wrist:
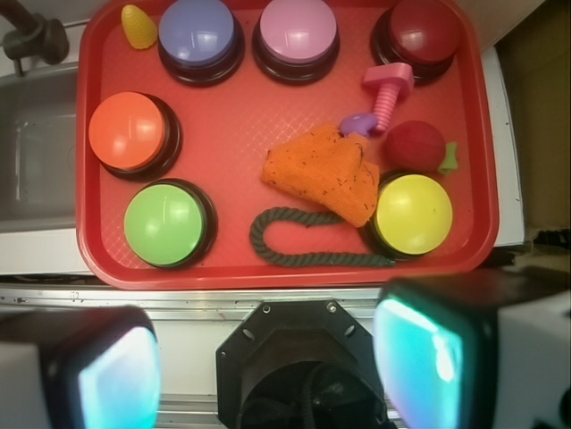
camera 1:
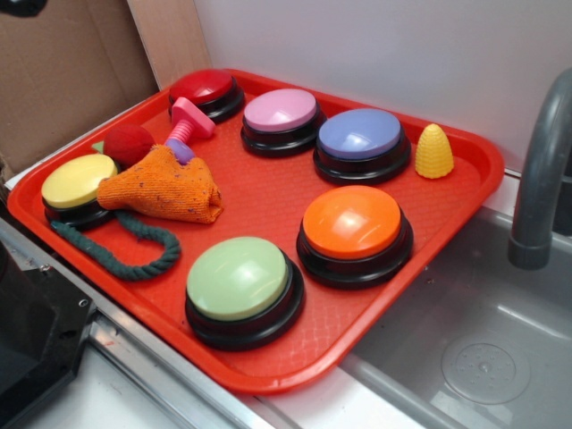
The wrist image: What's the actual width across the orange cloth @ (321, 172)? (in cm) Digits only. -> 6.6
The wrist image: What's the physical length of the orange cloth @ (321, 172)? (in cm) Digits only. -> 9.8
